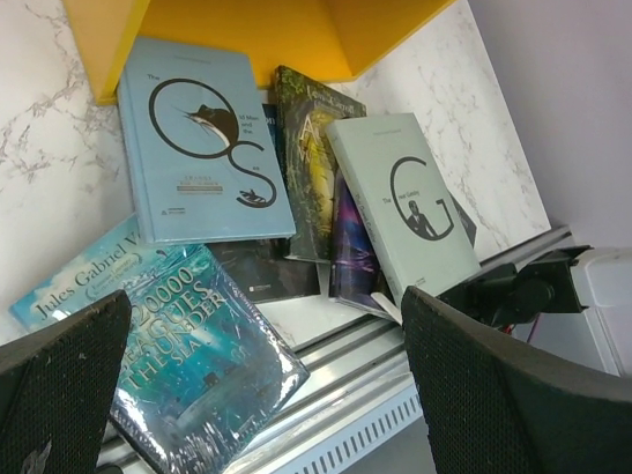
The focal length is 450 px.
<question>If a sheet were pulled sideways across the picture so it covered the green book at (409, 215) before the green-covered book at (310, 105), which side would it come from, left or right? Answer in JSON.</question>
<answer>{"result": "right"}</answer>
<question>After mirroring the image left-to-right, which would appear higher, the green book at (409, 215) or the green-covered book at (310, 105)? Answer in JSON.</question>
<answer>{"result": "the green-covered book"}</answer>
